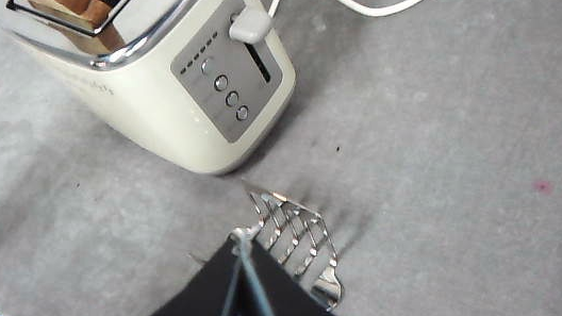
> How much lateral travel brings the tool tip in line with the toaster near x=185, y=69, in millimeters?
Around 47 mm to the left.
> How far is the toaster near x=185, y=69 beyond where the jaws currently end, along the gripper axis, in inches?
About 9.4 in.
